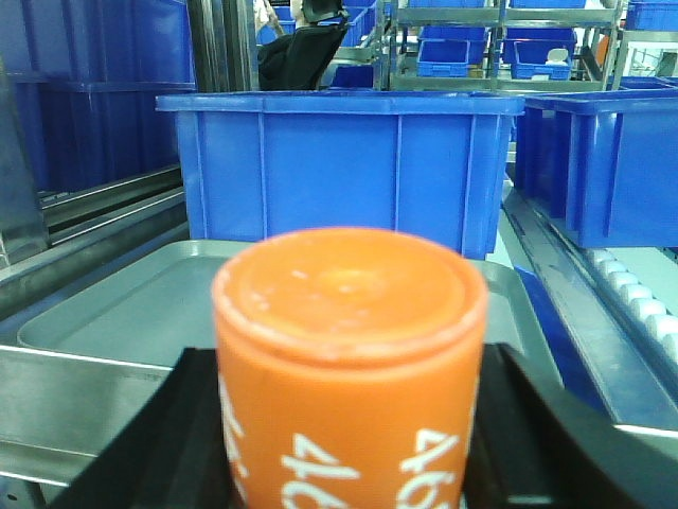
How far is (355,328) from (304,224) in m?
0.464

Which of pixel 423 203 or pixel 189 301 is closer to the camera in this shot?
pixel 189 301

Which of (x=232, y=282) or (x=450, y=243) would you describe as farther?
(x=450, y=243)

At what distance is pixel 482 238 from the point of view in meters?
0.508

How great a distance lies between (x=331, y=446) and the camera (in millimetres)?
73

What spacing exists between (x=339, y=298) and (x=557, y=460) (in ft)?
0.130

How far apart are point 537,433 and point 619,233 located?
59.9cm

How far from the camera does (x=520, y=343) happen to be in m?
0.375

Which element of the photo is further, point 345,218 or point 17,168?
point 345,218

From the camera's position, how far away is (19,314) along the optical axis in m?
0.410

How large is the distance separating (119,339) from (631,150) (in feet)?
1.783

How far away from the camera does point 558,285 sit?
0.441 metres

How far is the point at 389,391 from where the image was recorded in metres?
0.069

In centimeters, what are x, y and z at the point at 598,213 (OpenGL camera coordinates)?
(29.6, 2.7, -60.4)

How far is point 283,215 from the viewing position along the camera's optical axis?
21.13 inches

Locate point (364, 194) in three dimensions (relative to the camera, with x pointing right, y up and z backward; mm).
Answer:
(25, 42, -516)

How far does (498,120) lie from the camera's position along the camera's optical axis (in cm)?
47.1
